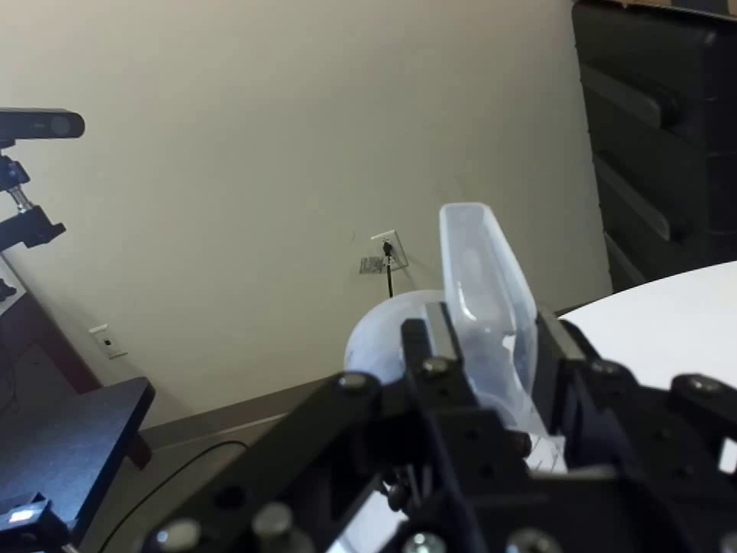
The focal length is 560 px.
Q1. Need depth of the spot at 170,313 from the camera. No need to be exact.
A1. roughly 166 centimeters

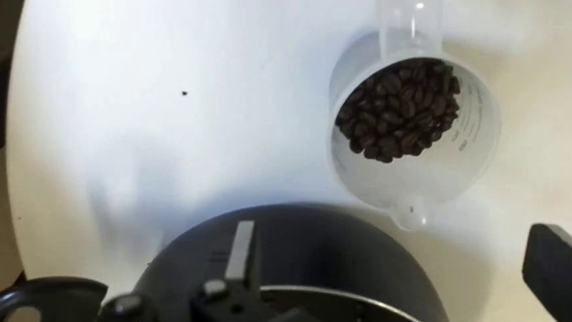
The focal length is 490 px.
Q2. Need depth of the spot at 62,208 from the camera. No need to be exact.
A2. roughly 36 centimeters

